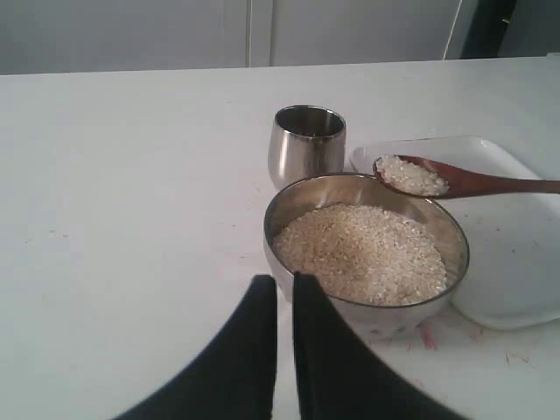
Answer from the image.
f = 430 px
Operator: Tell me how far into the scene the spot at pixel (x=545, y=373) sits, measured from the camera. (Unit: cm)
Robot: 33.3 cm
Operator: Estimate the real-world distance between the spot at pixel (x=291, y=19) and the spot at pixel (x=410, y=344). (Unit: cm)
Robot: 80.4 cm
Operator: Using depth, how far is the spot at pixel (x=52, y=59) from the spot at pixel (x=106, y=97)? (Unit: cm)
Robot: 36.0 cm
